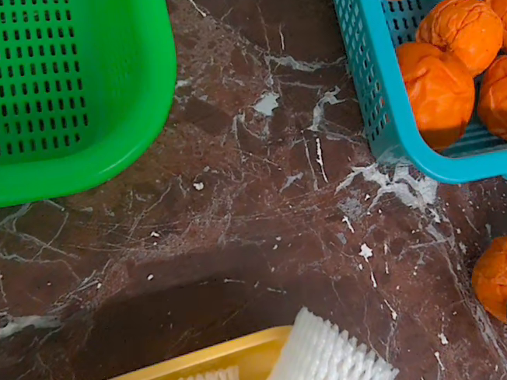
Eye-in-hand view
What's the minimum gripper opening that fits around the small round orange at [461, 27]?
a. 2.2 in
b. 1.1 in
a
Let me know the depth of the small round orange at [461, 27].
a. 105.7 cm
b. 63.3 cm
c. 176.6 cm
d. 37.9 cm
d
